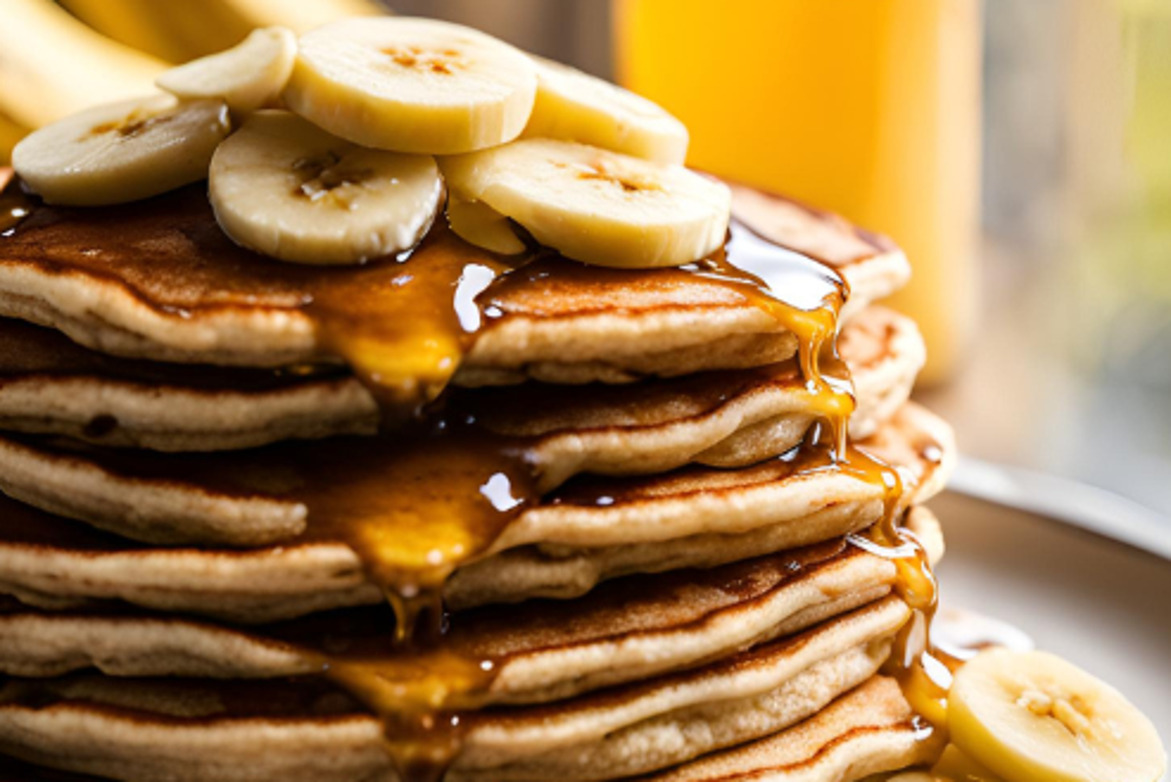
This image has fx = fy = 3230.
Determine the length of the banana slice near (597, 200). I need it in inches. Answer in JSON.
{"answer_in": 1.4}

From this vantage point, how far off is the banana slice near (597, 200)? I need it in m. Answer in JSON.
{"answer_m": 0.386}

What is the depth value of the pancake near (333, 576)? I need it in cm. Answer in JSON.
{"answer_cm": 36.5}

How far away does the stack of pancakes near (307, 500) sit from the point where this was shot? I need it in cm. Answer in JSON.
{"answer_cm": 37.0}

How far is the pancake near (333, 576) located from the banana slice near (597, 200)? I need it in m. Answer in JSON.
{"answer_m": 0.058}

